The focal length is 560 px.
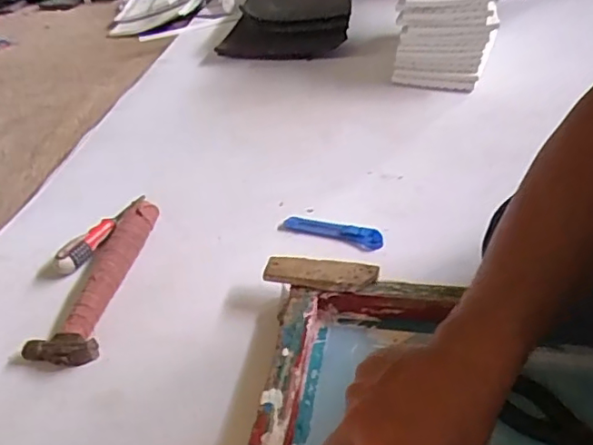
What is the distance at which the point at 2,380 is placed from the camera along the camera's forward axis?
57.9 cm

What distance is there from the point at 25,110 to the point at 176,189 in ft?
1.724

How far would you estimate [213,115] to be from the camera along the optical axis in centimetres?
98.3

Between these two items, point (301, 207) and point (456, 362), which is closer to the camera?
point (456, 362)

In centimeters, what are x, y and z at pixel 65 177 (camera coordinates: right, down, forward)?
(-34.7, -6.7, 84.0)

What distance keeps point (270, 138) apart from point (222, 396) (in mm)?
477

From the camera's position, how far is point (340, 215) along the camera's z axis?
2.418ft

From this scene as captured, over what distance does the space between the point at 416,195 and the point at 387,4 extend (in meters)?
0.611

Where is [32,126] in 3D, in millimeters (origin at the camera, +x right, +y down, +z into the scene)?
(-518, -187, 1100)

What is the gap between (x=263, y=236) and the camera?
0.729m

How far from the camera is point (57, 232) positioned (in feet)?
2.516

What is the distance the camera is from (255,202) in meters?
0.786

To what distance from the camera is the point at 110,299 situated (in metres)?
0.640

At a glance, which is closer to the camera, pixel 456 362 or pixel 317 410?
pixel 456 362

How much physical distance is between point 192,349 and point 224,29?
0.886 metres

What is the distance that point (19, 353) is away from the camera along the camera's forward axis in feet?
1.962

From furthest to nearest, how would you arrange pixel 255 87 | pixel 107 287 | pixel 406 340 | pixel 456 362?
pixel 255 87, pixel 107 287, pixel 406 340, pixel 456 362

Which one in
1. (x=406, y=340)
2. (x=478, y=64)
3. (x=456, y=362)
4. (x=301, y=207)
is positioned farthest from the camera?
(x=478, y=64)

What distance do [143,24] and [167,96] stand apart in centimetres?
45.1

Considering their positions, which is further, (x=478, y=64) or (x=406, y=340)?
(x=478, y=64)

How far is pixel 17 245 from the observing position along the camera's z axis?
744mm

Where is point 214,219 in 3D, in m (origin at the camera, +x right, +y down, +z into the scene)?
(-0.110, -0.004, 0.753)

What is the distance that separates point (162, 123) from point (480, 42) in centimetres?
54.9
